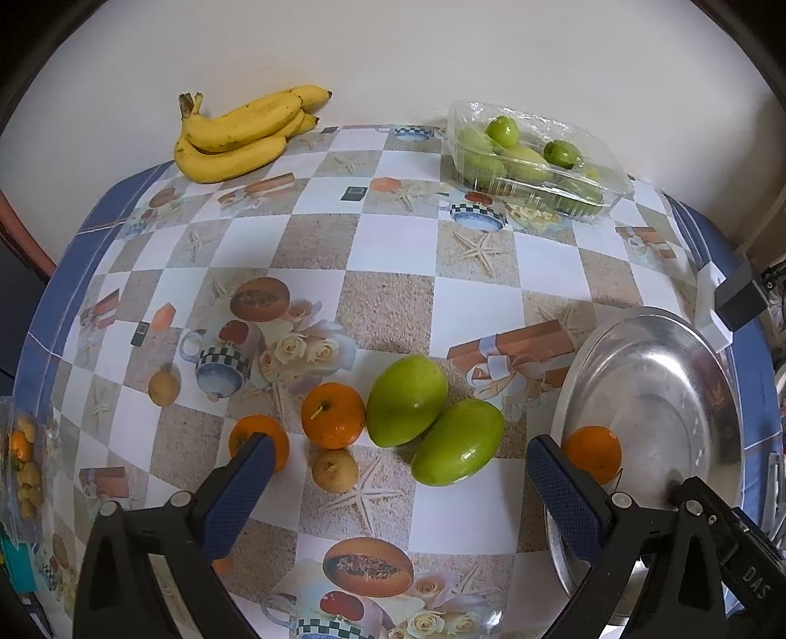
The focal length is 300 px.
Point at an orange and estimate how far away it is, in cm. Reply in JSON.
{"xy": [334, 411], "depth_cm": 15.5}
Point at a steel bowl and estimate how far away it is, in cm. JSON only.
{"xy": [645, 376], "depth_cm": 18.3}
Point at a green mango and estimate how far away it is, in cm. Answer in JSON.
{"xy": [462, 440], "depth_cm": 14.3}
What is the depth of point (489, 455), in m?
0.14
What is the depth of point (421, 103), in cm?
29.8
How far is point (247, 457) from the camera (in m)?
0.09
